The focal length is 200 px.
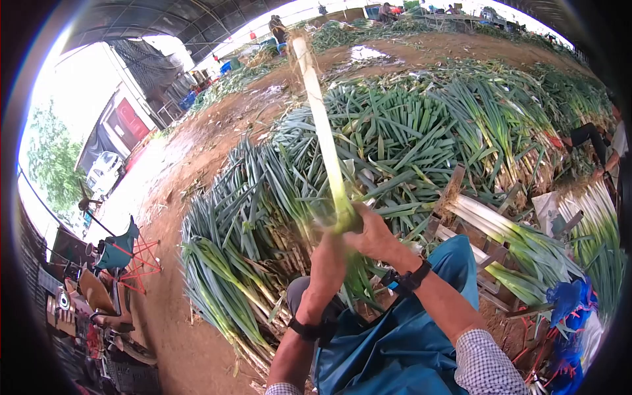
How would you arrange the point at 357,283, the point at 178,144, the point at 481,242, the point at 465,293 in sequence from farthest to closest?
the point at 178,144
the point at 481,242
the point at 357,283
the point at 465,293

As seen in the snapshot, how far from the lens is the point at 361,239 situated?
355 millimetres

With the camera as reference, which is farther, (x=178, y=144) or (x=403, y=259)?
(x=178, y=144)

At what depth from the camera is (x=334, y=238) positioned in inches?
15.48

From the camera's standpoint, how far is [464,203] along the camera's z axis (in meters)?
0.690

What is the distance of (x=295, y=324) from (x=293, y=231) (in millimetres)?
734

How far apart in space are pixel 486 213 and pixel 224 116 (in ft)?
11.142

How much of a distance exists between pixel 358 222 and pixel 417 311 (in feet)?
1.026

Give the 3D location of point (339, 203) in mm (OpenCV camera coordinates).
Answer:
(26, -1, 377)

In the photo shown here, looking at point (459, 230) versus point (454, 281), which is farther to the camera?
point (459, 230)

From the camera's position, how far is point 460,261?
0.398 m

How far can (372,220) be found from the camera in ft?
1.167

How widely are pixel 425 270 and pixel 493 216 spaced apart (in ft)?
2.023

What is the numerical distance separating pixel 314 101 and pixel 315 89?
0.019 meters

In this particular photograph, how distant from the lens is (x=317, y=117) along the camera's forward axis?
0.317 meters

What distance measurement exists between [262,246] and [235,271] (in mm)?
205

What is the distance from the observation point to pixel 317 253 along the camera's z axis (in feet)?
1.234

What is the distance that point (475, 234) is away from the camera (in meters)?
0.817

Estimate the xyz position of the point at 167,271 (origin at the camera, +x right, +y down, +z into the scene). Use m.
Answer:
(-1.360, 0.578, 1.281)

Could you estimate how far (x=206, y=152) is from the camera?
2122mm

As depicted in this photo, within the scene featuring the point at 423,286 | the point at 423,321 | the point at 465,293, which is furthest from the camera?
the point at 423,321

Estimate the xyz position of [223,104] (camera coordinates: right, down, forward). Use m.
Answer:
(-1.927, -1.881, 3.143)

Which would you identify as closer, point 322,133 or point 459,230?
point 322,133
